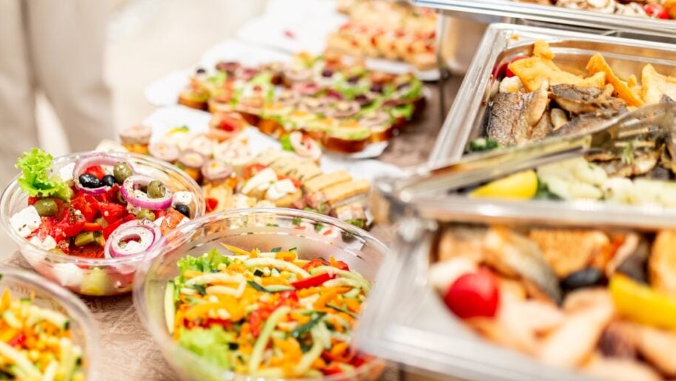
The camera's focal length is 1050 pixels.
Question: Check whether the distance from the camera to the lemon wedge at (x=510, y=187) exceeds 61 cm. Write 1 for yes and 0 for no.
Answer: 1

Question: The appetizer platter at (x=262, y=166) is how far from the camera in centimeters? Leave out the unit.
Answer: 126.7

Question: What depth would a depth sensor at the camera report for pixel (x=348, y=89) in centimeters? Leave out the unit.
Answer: 154.5

